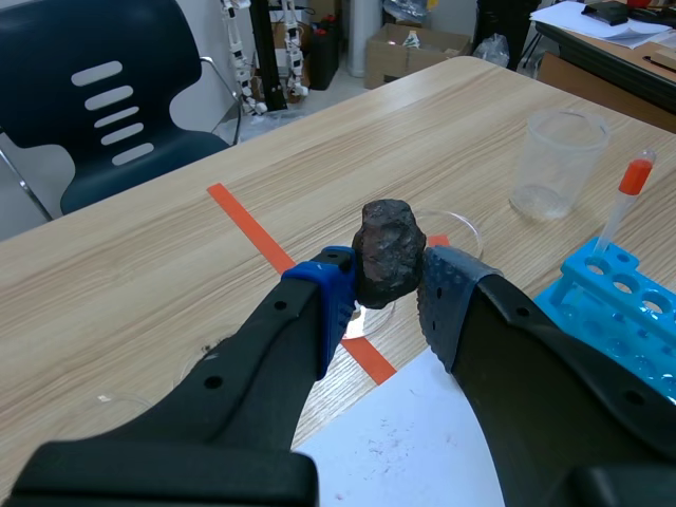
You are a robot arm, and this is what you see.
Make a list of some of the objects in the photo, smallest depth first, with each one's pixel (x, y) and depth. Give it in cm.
- pipette with orange bulb: [638, 170]; 25.8 cm
- white paper sheet: [414, 439]; 29.9 cm
- clear petri dish: [100, 414]; 31.9 cm
- blue test tube rack: [606, 304]; 35.0 cm
- clear petri dish: [364, 321]; 37.0 cm
- clear plastic cup: [562, 148]; 38.7 cm
- clear petri dish: [456, 230]; 44.2 cm
- white paper sheet: [573, 21]; 89.2 cm
- dark blue chair: [97, 80]; 90.8 cm
- cardboard box: [279, 31]; 188.6 cm
- cardboard box: [387, 60]; 207.4 cm

